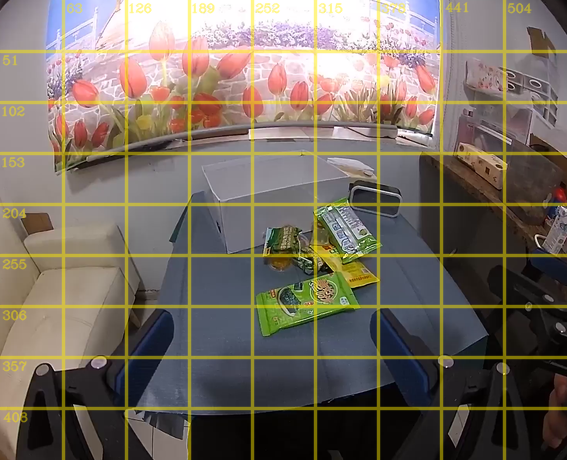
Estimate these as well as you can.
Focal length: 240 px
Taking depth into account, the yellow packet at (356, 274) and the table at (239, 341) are 23 cm apart.
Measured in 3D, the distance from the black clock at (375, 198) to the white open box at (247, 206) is 34 cm.
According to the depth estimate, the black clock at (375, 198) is 58 cm from the camera.
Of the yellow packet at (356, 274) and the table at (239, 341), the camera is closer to the table.
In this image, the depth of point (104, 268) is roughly 75 cm.
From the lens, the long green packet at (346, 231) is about 44 cm away.
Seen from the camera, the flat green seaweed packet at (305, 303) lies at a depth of 35 cm.
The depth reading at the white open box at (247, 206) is 42 cm.
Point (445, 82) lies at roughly 64 cm from the camera.
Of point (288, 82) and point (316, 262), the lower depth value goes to point (316, 262).
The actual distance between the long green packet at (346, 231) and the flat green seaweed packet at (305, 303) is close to 17 cm.
